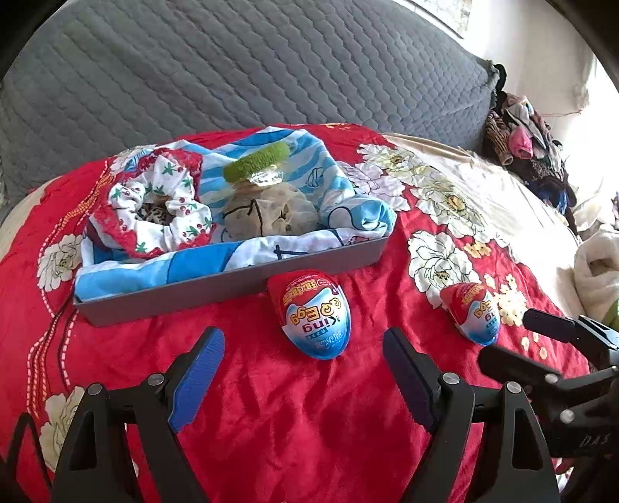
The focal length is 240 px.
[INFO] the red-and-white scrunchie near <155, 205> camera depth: 20 cm
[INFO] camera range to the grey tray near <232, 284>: 18 cm
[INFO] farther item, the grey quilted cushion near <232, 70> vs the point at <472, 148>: the point at <472, 148>
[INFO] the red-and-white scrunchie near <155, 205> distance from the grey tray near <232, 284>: 12 cm
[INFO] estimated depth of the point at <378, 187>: 34 cm
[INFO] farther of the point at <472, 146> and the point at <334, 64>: the point at <472, 146>
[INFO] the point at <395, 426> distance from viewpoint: 13 cm
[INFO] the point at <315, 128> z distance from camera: 47 cm
